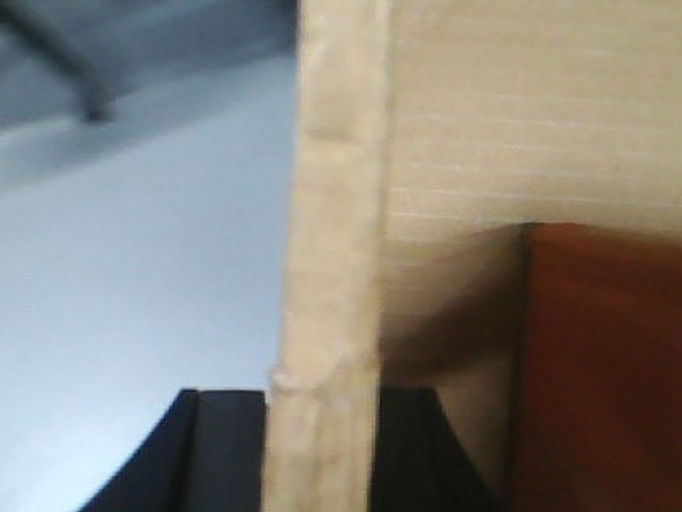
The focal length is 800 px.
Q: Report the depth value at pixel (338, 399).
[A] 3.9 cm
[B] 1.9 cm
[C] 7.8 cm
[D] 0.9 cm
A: [C]
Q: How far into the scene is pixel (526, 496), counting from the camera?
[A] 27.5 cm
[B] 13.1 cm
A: [A]
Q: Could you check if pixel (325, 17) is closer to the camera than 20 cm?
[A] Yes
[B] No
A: [A]
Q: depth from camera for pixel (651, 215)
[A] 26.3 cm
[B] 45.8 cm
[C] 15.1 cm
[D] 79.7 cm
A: [A]
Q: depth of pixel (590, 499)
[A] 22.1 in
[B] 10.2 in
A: [B]
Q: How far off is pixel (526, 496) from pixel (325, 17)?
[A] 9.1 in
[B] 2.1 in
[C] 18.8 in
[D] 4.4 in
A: [A]
